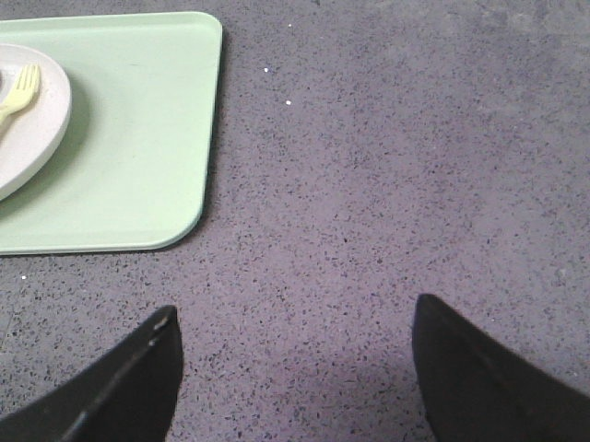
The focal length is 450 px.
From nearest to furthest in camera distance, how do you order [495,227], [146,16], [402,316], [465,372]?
1. [465,372]
2. [402,316]
3. [495,227]
4. [146,16]

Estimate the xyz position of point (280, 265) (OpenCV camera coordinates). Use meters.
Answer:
(-0.008, 0.037, 0.301)

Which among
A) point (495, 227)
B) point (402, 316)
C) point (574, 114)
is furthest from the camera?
point (574, 114)

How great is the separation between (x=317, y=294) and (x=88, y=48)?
0.333 meters

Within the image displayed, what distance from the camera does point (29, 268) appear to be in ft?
1.011

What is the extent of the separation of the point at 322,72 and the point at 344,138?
82 mm

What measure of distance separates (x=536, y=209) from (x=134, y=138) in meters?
0.306

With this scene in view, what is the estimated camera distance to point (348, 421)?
24.6 centimetres

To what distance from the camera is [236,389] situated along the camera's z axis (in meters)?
0.259

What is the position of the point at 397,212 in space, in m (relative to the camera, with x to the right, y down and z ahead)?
(0.074, 0.001, 0.320)

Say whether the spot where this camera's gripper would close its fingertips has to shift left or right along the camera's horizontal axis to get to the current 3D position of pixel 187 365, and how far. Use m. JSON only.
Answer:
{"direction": "left", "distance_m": 0.064}

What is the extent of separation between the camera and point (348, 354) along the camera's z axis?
266 mm

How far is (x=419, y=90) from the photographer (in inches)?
15.31

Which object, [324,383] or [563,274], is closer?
[324,383]

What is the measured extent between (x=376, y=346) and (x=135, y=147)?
23.8 cm

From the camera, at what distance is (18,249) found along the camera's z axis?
0.306 m

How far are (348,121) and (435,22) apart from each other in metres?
0.158

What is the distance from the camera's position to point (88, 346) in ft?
0.907

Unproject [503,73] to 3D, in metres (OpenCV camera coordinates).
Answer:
(0.183, -0.119, 0.396)

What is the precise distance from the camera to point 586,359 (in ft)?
0.848

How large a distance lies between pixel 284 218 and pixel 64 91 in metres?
0.214

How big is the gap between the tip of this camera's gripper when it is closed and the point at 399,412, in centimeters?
16.2

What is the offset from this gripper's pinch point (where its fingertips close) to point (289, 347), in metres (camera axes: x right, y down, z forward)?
(-0.004, 0.050, 0.153)

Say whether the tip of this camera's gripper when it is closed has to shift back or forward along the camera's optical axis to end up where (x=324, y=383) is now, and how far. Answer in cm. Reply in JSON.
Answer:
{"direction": "forward", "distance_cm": 14.1}

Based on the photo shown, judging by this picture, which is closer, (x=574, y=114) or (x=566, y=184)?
(x=566, y=184)

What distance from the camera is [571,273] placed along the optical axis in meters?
0.288
